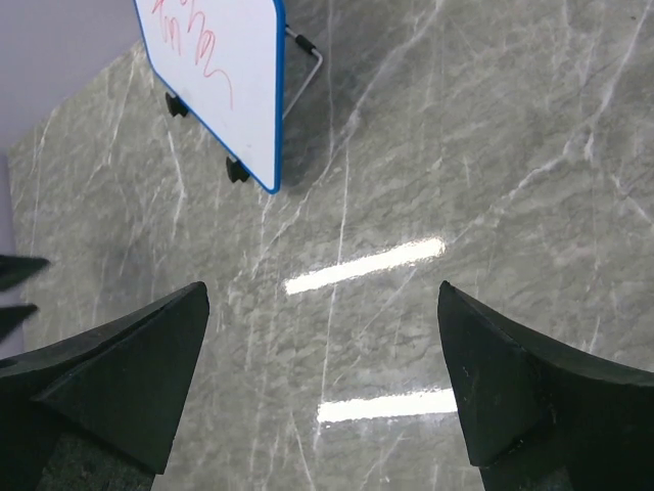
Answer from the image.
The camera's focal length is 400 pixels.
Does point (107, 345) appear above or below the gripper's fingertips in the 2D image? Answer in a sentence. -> In the 2D image, point (107, 345) is below the gripper's fingertips.
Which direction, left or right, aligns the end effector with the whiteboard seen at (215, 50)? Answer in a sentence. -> That's left.
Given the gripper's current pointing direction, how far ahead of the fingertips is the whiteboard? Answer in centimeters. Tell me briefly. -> Something like 30.5 centimetres.
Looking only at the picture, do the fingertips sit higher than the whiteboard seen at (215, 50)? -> No.
